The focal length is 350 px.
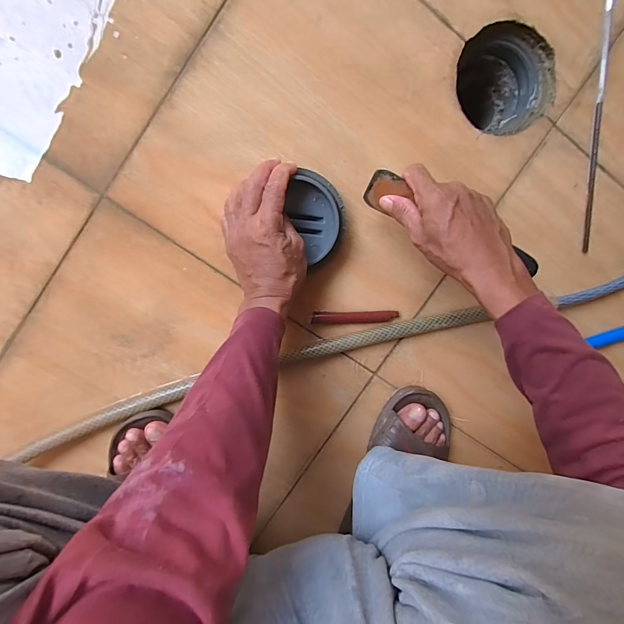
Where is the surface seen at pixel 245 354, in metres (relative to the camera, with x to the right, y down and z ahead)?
(-0.059, 0.038, 0.326)

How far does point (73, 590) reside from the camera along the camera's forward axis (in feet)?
0.659

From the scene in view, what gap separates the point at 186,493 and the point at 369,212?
352mm

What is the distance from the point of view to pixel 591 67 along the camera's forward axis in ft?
1.385

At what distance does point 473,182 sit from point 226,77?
326mm

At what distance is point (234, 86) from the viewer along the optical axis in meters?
0.408

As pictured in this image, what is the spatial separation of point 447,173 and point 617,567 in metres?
0.420

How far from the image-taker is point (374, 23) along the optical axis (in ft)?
1.319

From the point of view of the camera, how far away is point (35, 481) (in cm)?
30.3

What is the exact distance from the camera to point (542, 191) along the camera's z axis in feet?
1.466

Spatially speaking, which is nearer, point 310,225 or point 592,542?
point 592,542

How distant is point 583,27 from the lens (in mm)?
411

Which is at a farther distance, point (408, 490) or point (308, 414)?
point (308, 414)

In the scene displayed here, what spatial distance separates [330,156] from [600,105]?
0.351m

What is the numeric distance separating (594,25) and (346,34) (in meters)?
0.306

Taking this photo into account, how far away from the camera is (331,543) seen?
335 millimetres

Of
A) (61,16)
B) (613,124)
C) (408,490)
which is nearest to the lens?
(408,490)

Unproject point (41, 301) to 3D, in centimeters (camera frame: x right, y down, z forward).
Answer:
(-32.2, -1.3, 43.7)

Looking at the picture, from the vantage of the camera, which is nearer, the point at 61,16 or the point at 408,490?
the point at 408,490

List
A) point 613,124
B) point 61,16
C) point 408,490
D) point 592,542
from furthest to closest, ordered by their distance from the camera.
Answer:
point 613,124 > point 61,16 > point 408,490 > point 592,542

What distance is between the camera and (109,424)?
0.452m

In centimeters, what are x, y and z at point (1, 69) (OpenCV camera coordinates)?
(-33.2, -26.0, 38.7)

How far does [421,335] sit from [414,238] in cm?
16.2
